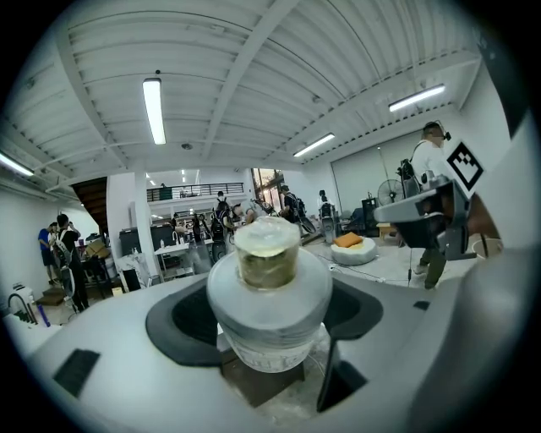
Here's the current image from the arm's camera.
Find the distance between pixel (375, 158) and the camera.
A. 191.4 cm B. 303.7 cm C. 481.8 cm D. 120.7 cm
B
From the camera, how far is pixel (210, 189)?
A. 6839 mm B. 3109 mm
A
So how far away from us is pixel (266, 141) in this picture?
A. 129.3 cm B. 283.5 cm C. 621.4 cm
B
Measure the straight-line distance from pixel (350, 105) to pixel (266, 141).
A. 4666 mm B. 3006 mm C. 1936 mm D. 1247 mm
C
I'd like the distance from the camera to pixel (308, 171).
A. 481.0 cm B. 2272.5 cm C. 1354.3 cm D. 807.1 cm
A
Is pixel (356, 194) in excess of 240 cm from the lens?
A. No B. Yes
B
